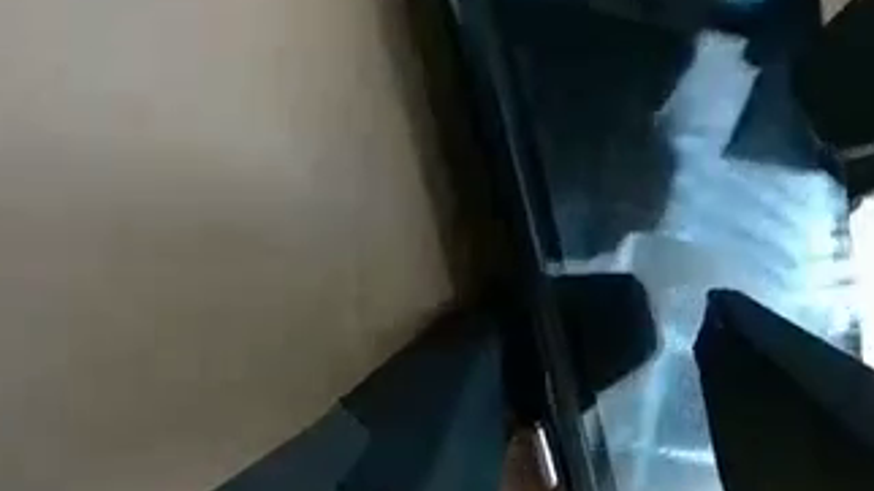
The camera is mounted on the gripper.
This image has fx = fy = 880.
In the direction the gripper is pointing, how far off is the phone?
12 millimetres from the fingertips.
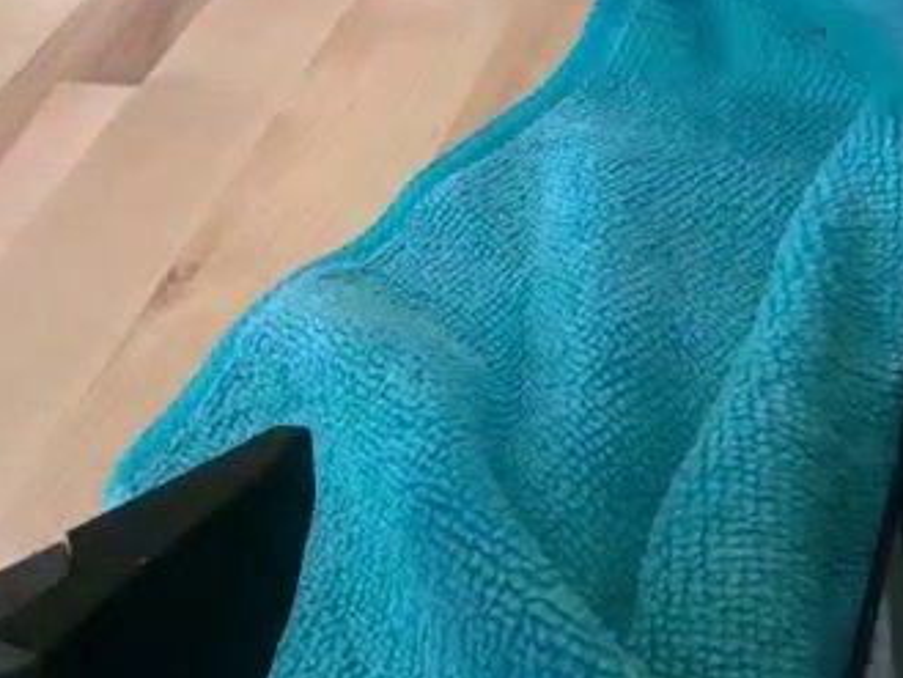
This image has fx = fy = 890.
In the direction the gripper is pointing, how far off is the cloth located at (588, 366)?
26 millimetres from the fingertips.
